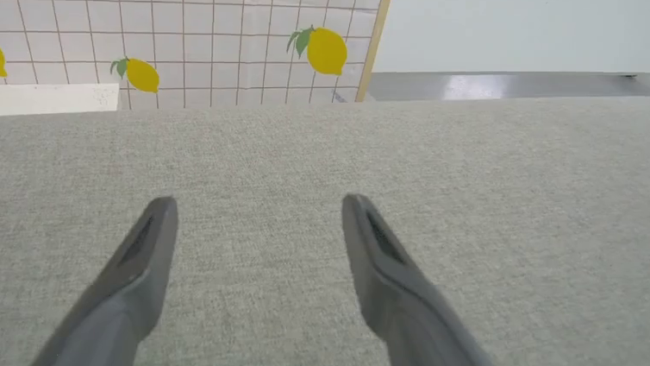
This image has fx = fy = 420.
the surface at (120,130) depth estimate ... 21.2 cm.
nearer the camera, the surface at (31,295) or the surface at (371,139) ... The surface at (31,295).
foreground pick, the surface at (11,67) vs the surface at (395,182) ... The surface at (395,182).
